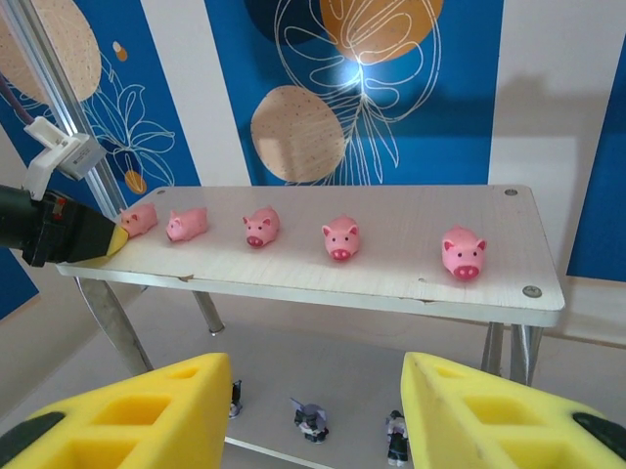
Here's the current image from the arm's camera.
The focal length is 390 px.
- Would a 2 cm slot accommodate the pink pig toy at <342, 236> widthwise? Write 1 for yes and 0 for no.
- 0
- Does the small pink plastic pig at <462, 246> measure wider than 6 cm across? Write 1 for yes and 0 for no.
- 0
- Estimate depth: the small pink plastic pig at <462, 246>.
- The depth is 29.5 cm.
